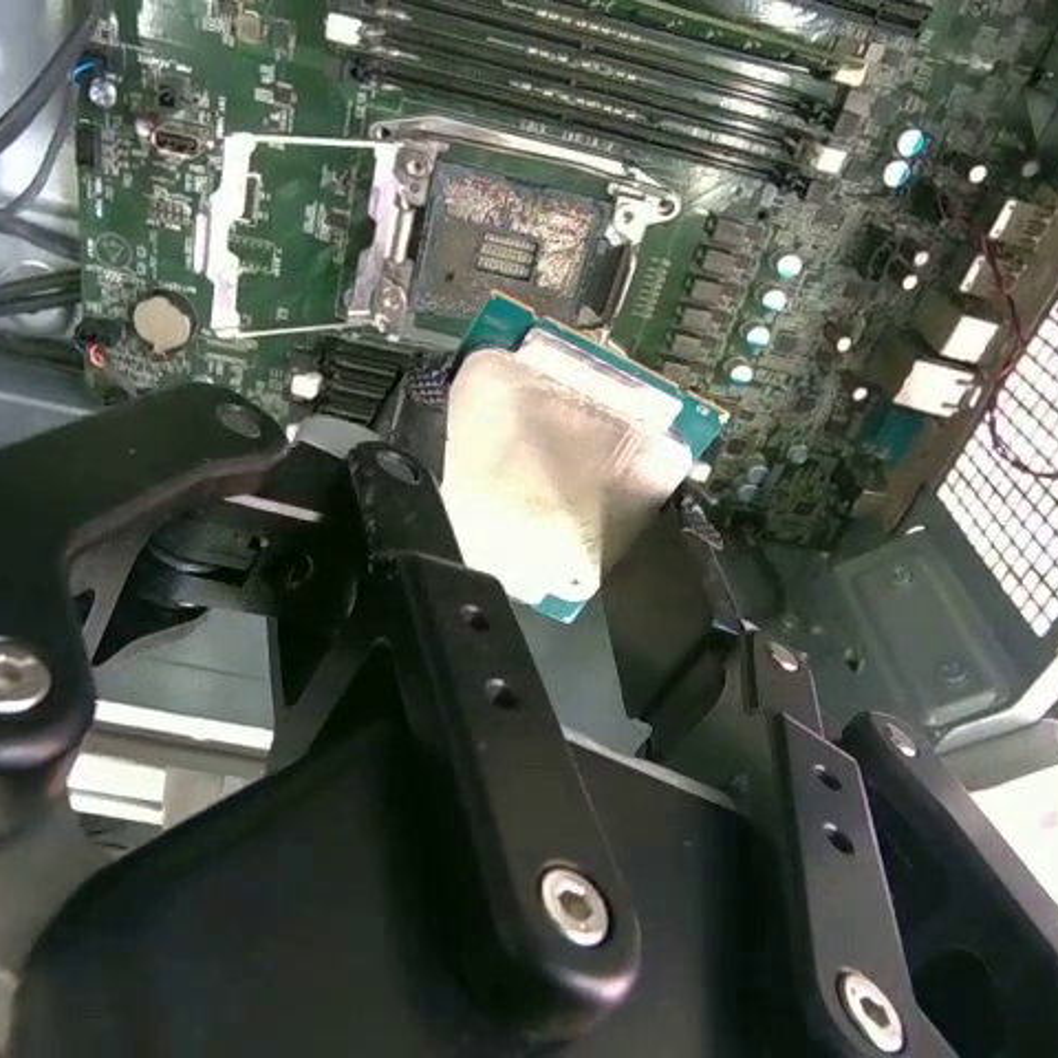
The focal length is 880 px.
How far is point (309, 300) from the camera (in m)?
0.308
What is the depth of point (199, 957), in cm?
5.4
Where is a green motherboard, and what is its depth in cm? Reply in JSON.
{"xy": [810, 148], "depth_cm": 26.2}
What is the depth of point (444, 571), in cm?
9.2
